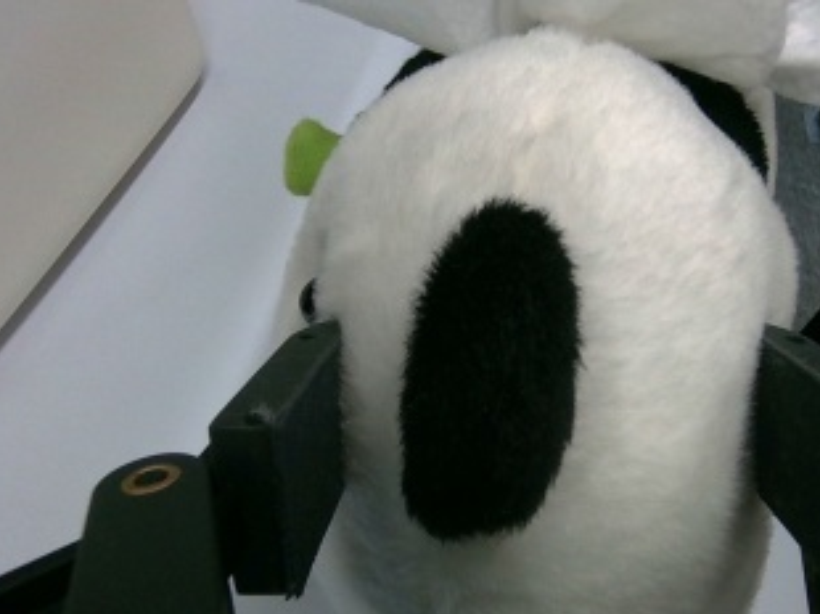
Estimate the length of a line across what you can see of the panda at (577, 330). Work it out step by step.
Real span: about 6.5 cm
Edge pixels: (342, 330), (760, 330)
Span in pixels = 760 - 342 = 418 px
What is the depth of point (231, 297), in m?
0.255
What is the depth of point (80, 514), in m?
0.208
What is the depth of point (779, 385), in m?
0.082
